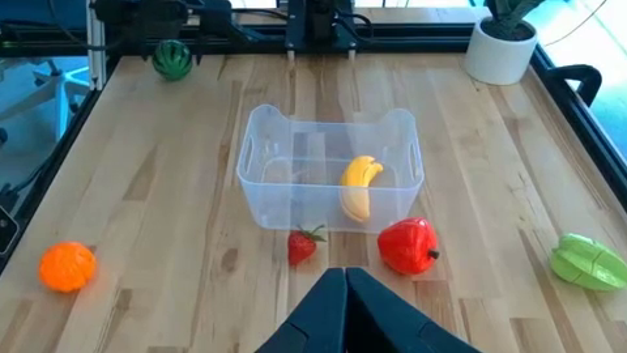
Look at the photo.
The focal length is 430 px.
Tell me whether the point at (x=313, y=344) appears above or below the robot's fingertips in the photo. Below.
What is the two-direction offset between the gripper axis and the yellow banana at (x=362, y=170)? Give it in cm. 5.3 cm to the right / 7.2 cm down.
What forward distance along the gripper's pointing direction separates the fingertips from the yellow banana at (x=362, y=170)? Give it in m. 0.385 m.
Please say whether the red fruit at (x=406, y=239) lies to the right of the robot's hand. Yes.
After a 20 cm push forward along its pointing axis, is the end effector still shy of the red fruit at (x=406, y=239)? Yes.
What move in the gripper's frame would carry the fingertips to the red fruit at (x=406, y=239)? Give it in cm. 9.1 cm to the right / 12.3 cm down / 30.3 cm forward.
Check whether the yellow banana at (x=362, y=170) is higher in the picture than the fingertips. Yes.
